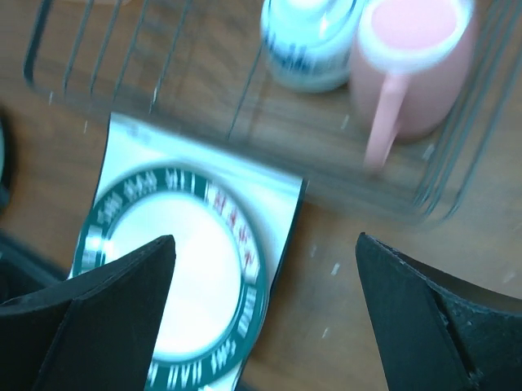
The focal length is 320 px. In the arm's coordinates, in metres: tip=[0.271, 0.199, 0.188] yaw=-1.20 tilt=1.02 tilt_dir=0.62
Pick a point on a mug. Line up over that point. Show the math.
Mug: pixel (413, 45)
Where the gripper would land: (333, 234)
Error right in the image ≈ 0.070 m
Error up in the image ≈ 0.107 m
Image right, in the arm's axes = (cos(yaw), sin(yaw)) = (cos(-1.20), sin(-1.20)) = (0.362, -0.932)
Image up, in the arm's axes = (-sin(yaw), cos(yaw)) = (0.932, 0.362)
Move = error right * image right + error up * image up = 0.070 * (0.362, -0.932) + 0.107 * (0.932, 0.362) = (0.125, -0.027) m
Goal = tip + move = (0.271, 0.199) + (0.125, -0.027) = (0.396, 0.172) m
Length of the move = sqrt(0.125^2 + (-0.027)^2) = 0.128 m
Lined up to begin with (within 0.02 m)? 0.128 >= 0.02, so no
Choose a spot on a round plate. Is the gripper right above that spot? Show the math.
Round plate: pixel (214, 313)
Where the gripper would land: (333, 234)
Error right in the image ≈ -0.093 m
Error up in the image ≈ -0.069 m
Image right, in the arm's axes = (cos(yaw), sin(yaw)) = (cos(-1.20), sin(-1.20)) = (0.362, -0.932)
Image up, in the arm's axes = (-sin(yaw), cos(yaw)) = (0.932, 0.362)
Move = error right * image right + error up * image up = -0.093 * (0.362, -0.932) + (-0.069) * (0.932, 0.362) = (-0.098, 0.062) m
Goal = tip + move = (0.271, 0.199) + (-0.098, 0.062) = (0.173, 0.261) m
Length of the move = sqrt((-0.098)^2 + 0.062^2) = 0.116 m
Lined up (within 0.02 m)? 0.116 >= 0.02, so no
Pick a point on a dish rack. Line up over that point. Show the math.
Dish rack: pixel (178, 64)
Where the gripper would land: (333, 234)
Error right in the image ≈ -0.182 m
Error up in the image ≈ 0.205 m
Image right, in the arm's axes = (cos(yaw), sin(yaw)) = (cos(-1.20), sin(-1.20)) = (0.362, -0.932)
Image up, in the arm's axes = (-sin(yaw), cos(yaw)) = (0.932, 0.362)
Move = error right * image right + error up * image up = -0.182 * (0.362, -0.932) + 0.205 * (0.932, 0.362) = (0.125, 0.244) m
Goal = tip + move = (0.271, 0.199) + (0.125, 0.244) = (0.396, 0.443) m
Length of the move = sqrt(0.125^2 + 0.244^2) = 0.274 m
Lined up to begin with (within 0.02 m)? 0.274 >= 0.02, so no
